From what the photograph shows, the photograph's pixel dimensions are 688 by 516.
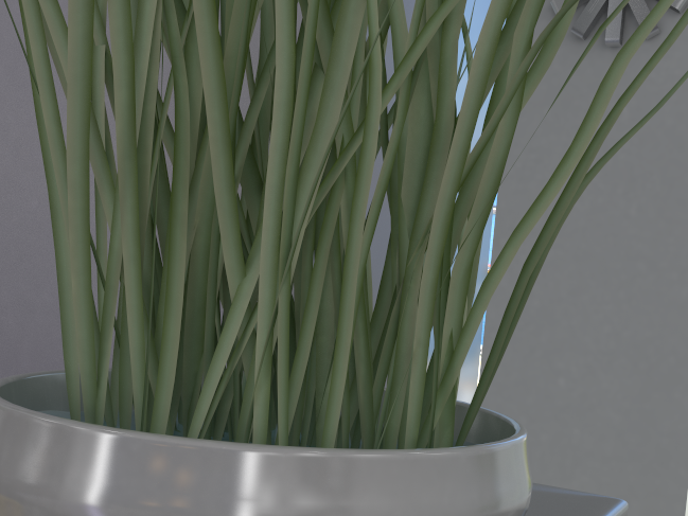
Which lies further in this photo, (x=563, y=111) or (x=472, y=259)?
(x=563, y=111)

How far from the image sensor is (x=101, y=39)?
10.5 inches

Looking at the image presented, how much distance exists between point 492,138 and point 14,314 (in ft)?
0.89

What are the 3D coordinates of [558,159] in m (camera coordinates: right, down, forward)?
(0.74, -0.34, 3.25)

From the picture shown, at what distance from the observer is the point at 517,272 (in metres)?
3.29

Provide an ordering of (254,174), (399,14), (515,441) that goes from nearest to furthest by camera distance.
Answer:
(515,441)
(399,14)
(254,174)

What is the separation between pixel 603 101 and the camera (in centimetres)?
21

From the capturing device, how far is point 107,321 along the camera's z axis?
22 cm

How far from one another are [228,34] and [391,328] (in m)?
0.08

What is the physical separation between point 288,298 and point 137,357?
0.14 feet

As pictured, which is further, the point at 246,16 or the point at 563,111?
the point at 563,111

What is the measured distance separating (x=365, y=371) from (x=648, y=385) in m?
3.03

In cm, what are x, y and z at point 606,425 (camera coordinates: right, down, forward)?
(89, 56, 310)

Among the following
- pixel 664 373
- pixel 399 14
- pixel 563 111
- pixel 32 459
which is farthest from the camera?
pixel 563 111

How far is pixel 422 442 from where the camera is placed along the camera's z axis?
8.9 inches

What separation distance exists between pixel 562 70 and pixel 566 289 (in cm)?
76

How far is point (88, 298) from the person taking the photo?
8.6 inches

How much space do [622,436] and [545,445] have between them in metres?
0.27

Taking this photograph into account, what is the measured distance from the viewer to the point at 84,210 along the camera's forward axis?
0.21 meters

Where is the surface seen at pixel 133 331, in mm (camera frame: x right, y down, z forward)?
(-49, 17, 220)

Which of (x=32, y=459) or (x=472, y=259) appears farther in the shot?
(x=472, y=259)

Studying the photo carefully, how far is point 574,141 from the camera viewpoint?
22 centimetres

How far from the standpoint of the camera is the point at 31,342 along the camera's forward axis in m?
0.43
